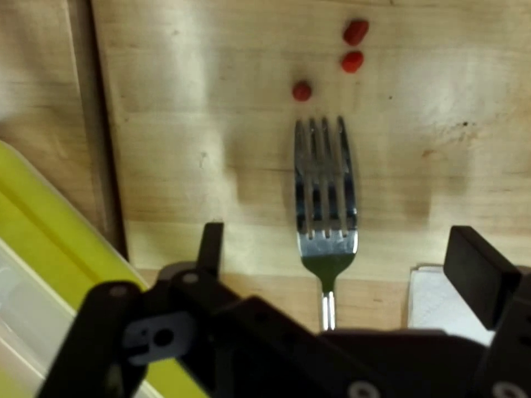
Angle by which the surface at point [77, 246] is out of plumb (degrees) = 1
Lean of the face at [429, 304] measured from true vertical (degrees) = 89
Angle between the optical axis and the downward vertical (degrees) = 22
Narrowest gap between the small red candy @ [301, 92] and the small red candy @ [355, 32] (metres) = 0.02
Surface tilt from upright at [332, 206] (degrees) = 79
